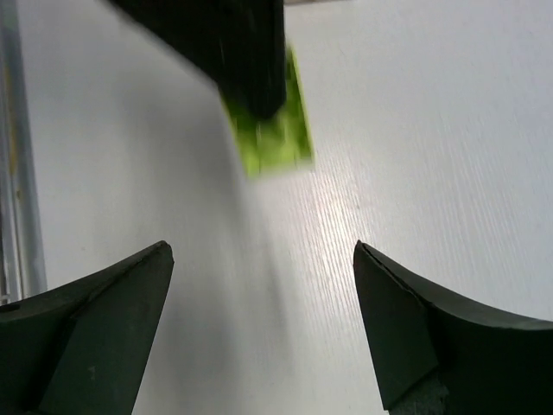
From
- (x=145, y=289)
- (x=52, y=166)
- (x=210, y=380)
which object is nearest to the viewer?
(x=145, y=289)

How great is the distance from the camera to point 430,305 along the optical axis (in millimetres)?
81

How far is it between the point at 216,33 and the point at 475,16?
0.346m

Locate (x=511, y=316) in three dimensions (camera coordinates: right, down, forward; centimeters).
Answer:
(5.3, 2.3, 7.6)

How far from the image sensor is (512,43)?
0.334m

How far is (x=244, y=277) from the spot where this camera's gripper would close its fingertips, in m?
0.163

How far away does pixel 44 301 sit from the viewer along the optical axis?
0.081 meters

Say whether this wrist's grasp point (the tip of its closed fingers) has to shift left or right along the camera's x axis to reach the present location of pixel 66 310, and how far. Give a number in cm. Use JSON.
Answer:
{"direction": "left", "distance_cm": 4.1}

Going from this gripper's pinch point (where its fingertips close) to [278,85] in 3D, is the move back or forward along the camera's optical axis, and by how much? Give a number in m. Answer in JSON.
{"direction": "back", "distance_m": 0.027}

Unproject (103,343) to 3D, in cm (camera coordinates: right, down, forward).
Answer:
(-4.7, 3.5, 9.1)

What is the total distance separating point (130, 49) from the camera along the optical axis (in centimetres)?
33.2

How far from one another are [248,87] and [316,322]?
234 millimetres

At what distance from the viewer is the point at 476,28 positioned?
1.102 ft

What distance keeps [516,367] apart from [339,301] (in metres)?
0.257

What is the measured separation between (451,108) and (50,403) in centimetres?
36.3

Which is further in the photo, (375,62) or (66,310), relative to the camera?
(375,62)

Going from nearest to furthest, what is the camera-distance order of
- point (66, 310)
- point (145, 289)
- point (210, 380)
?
point (66, 310), point (145, 289), point (210, 380)

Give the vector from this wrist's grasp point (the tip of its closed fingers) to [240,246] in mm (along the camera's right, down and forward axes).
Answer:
(-27, 14, 159)

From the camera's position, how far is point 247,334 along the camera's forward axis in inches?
11.79

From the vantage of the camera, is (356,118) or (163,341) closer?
(163,341)

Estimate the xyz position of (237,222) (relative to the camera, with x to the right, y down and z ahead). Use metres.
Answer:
(-0.036, 0.009, 0.311)

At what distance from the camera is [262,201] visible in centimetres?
31.4

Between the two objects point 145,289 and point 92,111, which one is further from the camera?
point 92,111

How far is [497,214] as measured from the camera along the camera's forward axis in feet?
1.027

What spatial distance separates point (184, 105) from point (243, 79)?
22.7 centimetres

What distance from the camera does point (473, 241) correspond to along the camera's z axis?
1.017ft

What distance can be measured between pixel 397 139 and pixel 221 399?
0.936 feet
